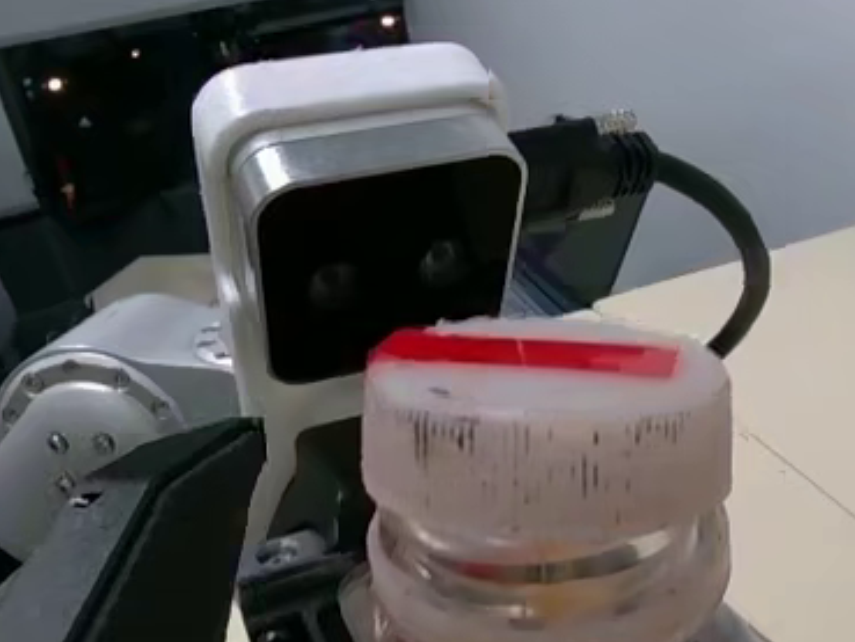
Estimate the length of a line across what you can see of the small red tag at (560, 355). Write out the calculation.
Real size ~ 3.2 cm
Edge pixels: (379, 345), (677, 362)
Apparent size = sqrt((677 - 379)**2 + (362 - 345)**2) = 298 px
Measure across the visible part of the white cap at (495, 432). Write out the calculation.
Real size ~ 3.6 cm
Edge pixels: (364, 432), (731, 432)
Apparent size = 731 - 364 = 367 px
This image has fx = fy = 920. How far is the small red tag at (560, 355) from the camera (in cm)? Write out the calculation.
Depth = focal length * real size / apparent size = 920 * 3.2 / 298 = 9.9 cm
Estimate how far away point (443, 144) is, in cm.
12.9
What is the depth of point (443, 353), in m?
0.095
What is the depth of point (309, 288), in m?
0.134
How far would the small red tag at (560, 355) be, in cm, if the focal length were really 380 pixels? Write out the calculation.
Depth = focal length * real size / apparent size = 380 * 3.2 / 298 = 4.1 cm
